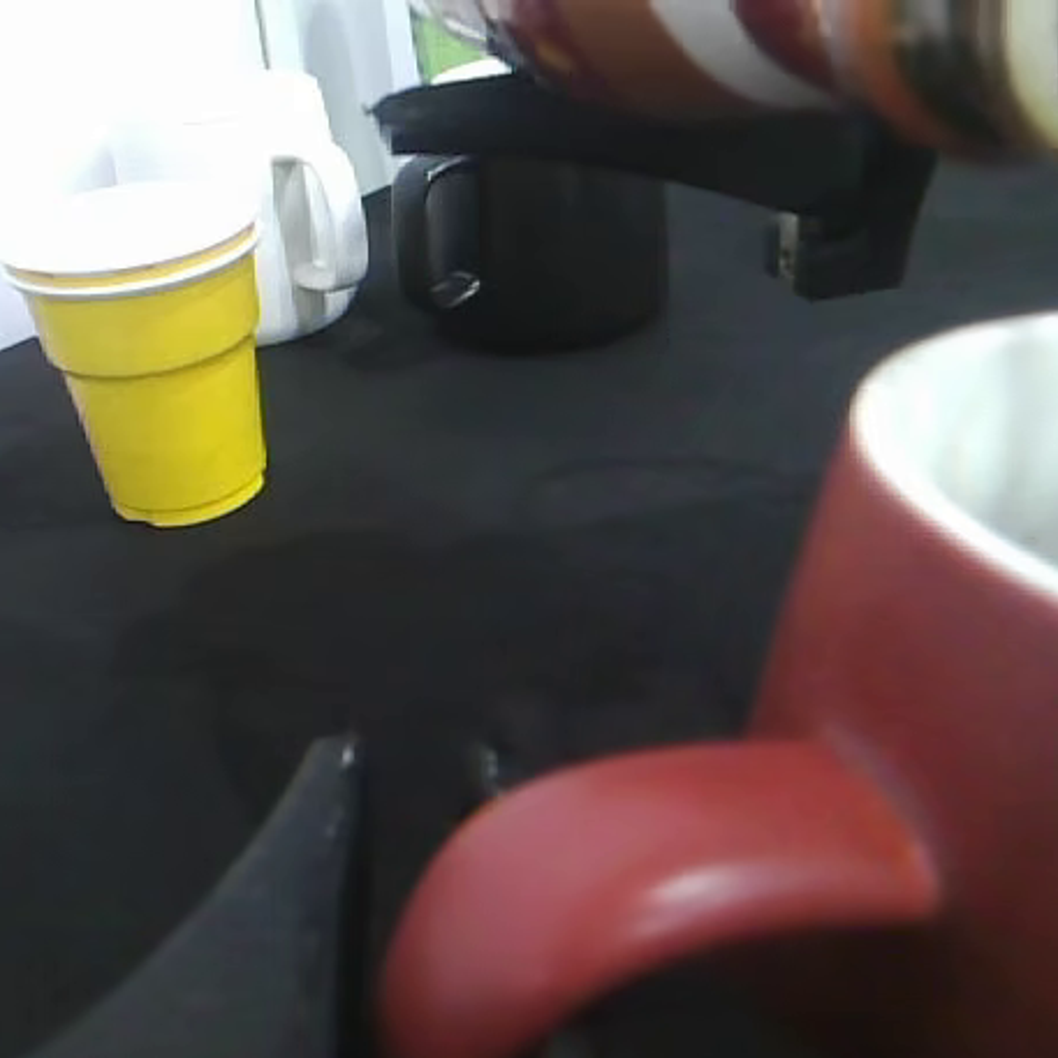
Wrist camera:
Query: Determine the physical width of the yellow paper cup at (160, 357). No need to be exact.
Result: approximately 56 millimetres
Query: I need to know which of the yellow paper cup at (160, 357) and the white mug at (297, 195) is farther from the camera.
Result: the white mug
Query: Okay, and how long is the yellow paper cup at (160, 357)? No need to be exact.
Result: approximately 101 millimetres
